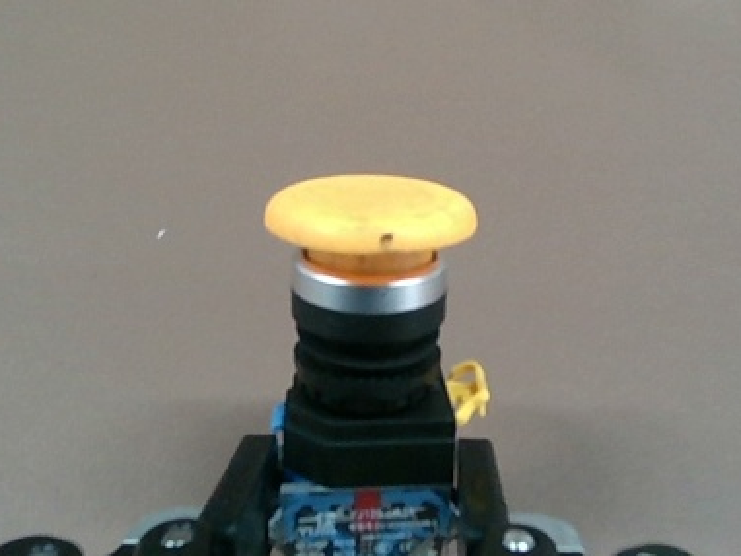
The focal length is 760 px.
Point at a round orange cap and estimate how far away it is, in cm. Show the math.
Position in the image: (368, 216)
Endpoints: (263, 214), (477, 218)
Size in pixels = sqrt((477 - 263)**2 + (218 - 214)**2) = 214 px
True size ~ 3.8 cm
Distance = focal length * true size / size in pixels = 760 * 3.8 / 214 = 13.5 cm
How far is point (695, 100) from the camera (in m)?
0.290
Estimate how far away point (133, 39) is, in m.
0.311
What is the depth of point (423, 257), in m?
0.134
